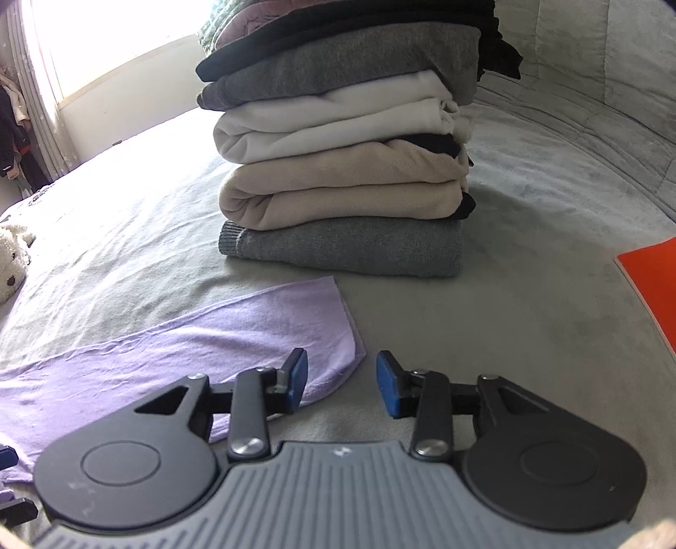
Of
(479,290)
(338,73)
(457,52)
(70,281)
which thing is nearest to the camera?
(457,52)

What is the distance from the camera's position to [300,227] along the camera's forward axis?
9.24 inches

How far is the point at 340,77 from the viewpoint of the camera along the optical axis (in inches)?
6.54

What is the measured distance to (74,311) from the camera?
258 mm

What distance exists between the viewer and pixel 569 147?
31.1 cm

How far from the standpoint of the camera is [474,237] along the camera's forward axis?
0.789ft

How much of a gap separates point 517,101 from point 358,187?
42.0cm

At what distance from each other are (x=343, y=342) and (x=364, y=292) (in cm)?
4.7

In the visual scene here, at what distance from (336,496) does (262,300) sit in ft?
0.623

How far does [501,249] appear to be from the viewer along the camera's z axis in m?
0.226

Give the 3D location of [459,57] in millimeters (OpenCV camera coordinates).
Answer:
(67, -126, 135)

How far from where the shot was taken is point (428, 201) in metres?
0.191

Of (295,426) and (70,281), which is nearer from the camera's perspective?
(295,426)

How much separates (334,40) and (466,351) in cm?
20.3

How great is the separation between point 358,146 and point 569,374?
0.632 ft

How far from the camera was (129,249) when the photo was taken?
0.326m

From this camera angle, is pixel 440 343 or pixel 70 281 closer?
pixel 440 343

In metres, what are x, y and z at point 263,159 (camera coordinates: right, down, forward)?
(-0.056, -0.088, 0.214)

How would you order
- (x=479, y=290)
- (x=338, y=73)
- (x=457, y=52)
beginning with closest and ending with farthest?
(x=457, y=52) → (x=338, y=73) → (x=479, y=290)

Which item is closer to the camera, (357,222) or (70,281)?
(357,222)

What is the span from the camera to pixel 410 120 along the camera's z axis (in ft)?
0.552

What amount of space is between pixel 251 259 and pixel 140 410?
0.206 meters

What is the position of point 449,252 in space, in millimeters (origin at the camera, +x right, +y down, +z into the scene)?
(74, -18, 203)
